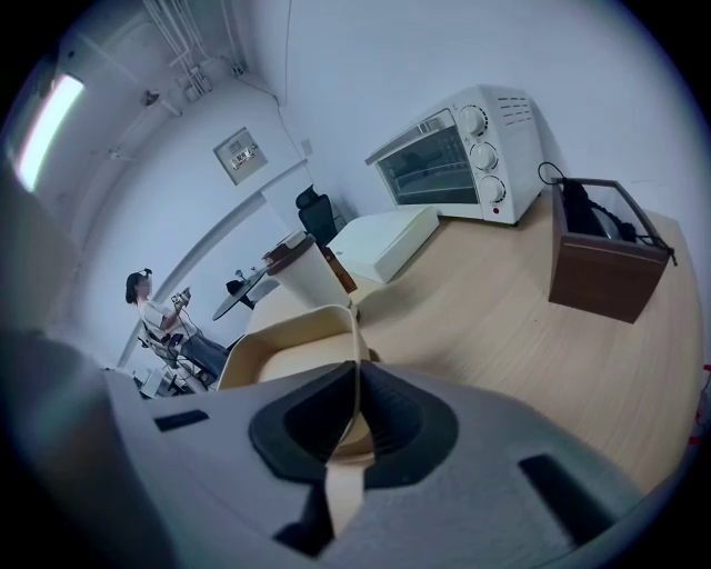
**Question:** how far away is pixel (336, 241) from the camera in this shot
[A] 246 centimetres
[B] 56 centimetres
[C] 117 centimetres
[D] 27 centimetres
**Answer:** B

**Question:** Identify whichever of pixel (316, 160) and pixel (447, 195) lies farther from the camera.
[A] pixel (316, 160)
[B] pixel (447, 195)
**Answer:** A

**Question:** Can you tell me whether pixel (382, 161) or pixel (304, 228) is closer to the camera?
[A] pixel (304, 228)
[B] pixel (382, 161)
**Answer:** B

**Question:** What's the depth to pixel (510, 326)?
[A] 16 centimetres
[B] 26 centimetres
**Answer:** A

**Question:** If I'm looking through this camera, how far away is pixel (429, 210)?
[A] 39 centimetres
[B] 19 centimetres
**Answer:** A

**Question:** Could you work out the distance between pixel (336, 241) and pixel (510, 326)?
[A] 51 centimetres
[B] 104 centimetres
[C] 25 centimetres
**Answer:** A

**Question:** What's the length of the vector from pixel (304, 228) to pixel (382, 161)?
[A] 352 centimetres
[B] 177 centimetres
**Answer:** B

